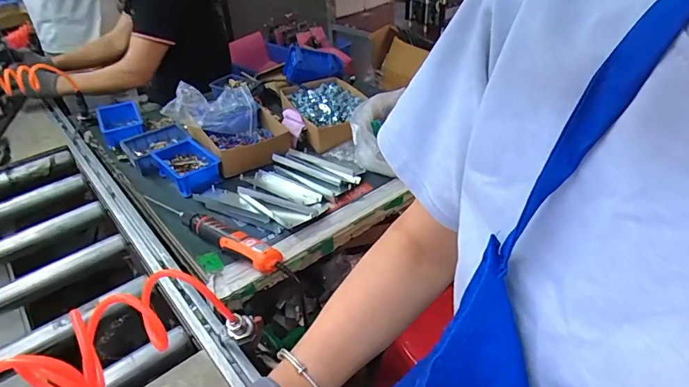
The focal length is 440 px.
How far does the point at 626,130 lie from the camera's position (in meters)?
0.169

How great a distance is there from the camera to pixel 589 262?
0.606 ft

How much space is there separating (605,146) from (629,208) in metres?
0.026

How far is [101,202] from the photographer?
99.9cm

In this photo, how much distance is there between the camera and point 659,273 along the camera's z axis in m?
0.162

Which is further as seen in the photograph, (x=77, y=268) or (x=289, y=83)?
(x=289, y=83)

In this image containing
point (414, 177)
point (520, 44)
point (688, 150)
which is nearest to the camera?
point (688, 150)

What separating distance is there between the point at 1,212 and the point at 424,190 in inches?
41.48

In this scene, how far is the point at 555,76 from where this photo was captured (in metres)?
0.195

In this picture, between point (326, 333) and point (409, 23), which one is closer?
point (326, 333)

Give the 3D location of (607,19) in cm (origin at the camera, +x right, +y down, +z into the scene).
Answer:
(10.8, -7.2, 18.2)

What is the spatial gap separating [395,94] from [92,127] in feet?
2.652

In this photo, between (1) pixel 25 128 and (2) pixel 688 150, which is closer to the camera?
(2) pixel 688 150

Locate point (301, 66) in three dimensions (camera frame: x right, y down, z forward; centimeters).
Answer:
(-11.7, -34.7, 120.5)

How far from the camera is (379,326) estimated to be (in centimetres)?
37.6

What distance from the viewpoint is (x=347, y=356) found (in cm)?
36.4

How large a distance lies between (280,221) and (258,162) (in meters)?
0.236

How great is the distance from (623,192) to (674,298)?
0.041 meters

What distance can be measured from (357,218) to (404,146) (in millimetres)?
522

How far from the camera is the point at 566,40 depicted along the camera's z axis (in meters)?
0.192

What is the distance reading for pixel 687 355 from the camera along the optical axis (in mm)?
152

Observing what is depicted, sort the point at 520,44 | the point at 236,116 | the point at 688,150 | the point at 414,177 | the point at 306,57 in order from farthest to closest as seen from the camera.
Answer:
the point at 306,57 → the point at 236,116 → the point at 414,177 → the point at 520,44 → the point at 688,150

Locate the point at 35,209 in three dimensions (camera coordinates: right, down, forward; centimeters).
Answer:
(-72.3, 3.7, 103.5)
